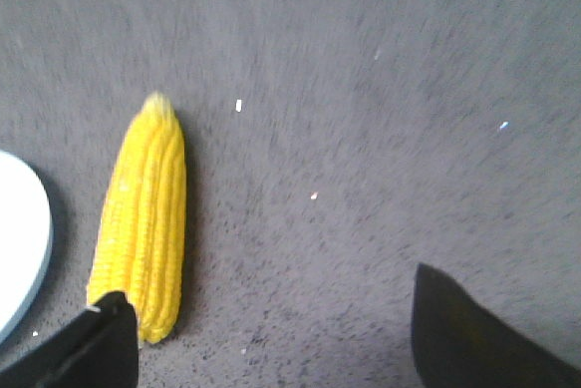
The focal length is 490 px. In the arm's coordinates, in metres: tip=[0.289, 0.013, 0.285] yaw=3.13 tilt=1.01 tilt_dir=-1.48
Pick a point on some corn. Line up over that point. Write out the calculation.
Corn: at (142, 233)
Going straight down, the gripper lands: below the picture
Offset right in the picture ≈ -0.095 m
Offset up in the picture ≈ 0.103 m
Picture right, in the arm's axes = (cos(yaw), sin(yaw)) = (cos(3.13), sin(3.13)) = (-1.000, 0.012)
Picture up, in the arm's axes = (-sin(yaw), cos(yaw)) = (-0.012, -1.000)
Move = offset right · picture right + offset up · picture up = -0.095 · (-1.000, 0.012) + 0.103 · (-0.012, -1.000) = (0.094, -0.104) m
Goal = tip + move = (0.289, 0.013) + (0.094, -0.104) = (0.383, -0.091) m
Distance to move = √(0.094² + (-0.104)²) = 0.140 m
Lined up before moving (within 0.02 m)? 0.140 ≥ 0.02, so no
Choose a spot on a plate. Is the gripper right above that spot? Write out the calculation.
Plate: at (2, 218)
Going straight down, the gripper lands: below the picture
Offset right in the picture ≈ -0.221 m
Offset up in the picture ≈ 0.152 m
Picture right, in the arm's axes = (cos(yaw), sin(yaw)) = (cos(3.13), sin(3.13)) = (-1.000, 0.012)
Picture up, in the arm's axes = (-sin(yaw), cos(yaw)) = (-0.012, -1.000)
Move = offset right · picture right + offset up · picture up = -0.221 · (-1.000, 0.012) + 0.152 · (-0.012, -1.000) = (0.219, -0.155) m
Goal = tip + move = (0.289, 0.013) + (0.219, -0.155) = (0.508, -0.142) m
Distance to move = √(0.219² + (-0.155)²) = 0.268 m
Lined up (within 0.02 m)? 0.268 ≥ 0.02, so no
